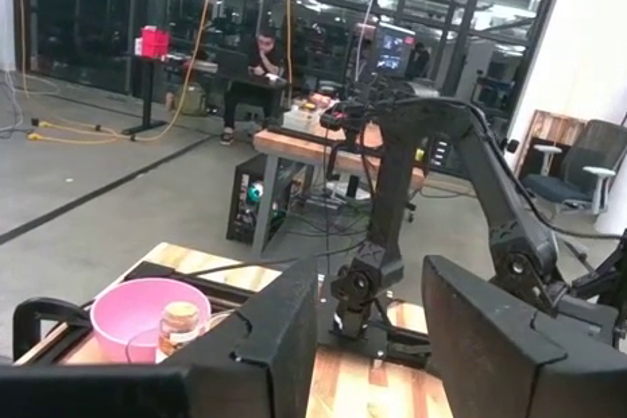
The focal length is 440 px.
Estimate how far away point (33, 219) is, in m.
2.484
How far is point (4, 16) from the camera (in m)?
4.753
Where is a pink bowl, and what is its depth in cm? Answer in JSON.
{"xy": [128, 305], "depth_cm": 61.4}
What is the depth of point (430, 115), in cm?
55.7
